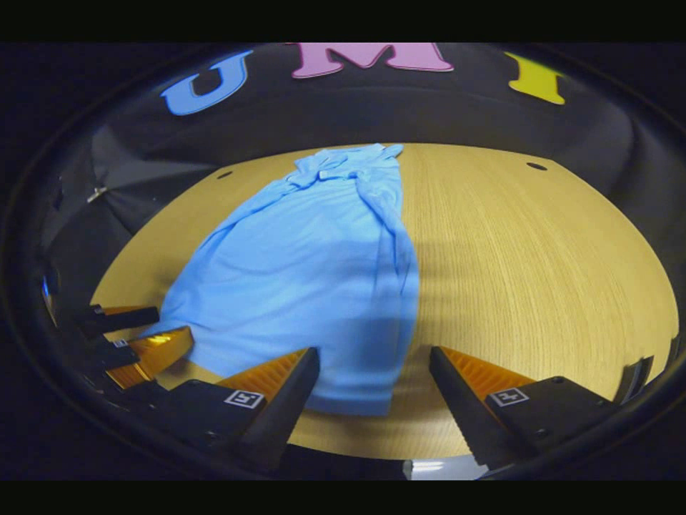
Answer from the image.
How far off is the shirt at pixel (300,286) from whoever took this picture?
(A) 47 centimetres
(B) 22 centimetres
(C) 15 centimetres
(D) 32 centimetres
(B) 22 centimetres
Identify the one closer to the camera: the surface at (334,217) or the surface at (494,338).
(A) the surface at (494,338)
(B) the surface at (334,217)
(A) the surface at (494,338)
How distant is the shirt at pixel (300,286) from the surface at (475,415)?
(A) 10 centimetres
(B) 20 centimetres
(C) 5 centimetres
(B) 20 centimetres
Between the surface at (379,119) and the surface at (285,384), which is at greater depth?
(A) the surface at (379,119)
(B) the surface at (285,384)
(A) the surface at (379,119)
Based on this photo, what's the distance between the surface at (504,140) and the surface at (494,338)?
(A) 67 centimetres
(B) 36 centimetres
(A) 67 centimetres
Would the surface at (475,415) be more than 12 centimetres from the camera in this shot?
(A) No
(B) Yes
(A) No
